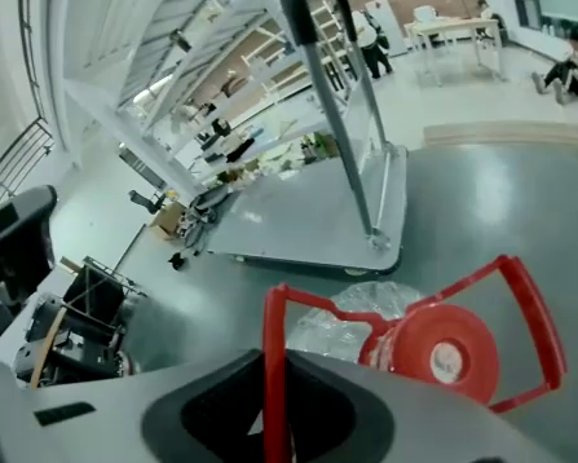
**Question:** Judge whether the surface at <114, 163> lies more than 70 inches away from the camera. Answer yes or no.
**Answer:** Yes

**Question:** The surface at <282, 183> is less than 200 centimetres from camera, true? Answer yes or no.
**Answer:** Yes

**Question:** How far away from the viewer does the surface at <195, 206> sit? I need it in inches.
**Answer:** 82.3 inches

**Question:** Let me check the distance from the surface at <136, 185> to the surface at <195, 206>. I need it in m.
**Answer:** 4.515 metres

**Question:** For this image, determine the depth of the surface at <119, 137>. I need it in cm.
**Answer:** 173.9 centimetres

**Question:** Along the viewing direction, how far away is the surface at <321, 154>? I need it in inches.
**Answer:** 67.2 inches

